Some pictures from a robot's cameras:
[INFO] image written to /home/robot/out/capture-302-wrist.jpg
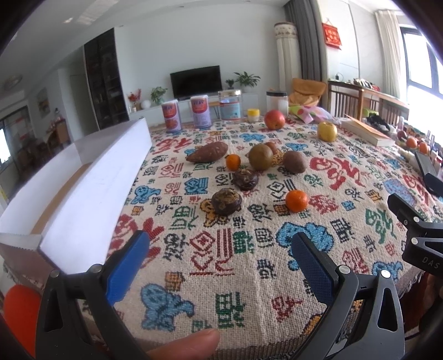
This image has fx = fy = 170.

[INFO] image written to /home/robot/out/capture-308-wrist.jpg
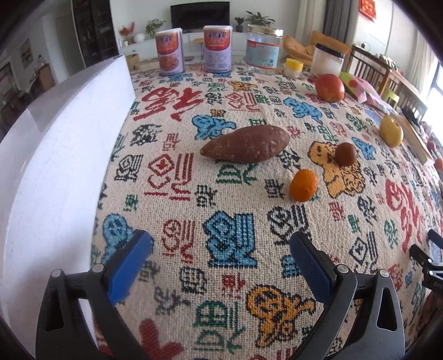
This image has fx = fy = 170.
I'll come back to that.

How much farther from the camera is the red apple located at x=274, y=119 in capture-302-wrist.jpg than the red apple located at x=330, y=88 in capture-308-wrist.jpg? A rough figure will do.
233 millimeters
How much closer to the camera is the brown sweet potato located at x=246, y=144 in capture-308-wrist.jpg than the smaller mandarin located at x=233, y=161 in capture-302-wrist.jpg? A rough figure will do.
156 millimeters
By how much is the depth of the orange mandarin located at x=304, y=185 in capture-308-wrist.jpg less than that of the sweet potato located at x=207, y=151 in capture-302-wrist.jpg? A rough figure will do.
217 millimeters
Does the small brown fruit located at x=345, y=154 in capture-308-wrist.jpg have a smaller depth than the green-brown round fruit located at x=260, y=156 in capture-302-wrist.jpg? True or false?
true
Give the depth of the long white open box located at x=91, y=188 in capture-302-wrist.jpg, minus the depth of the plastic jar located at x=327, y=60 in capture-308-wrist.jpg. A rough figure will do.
-98 millimeters
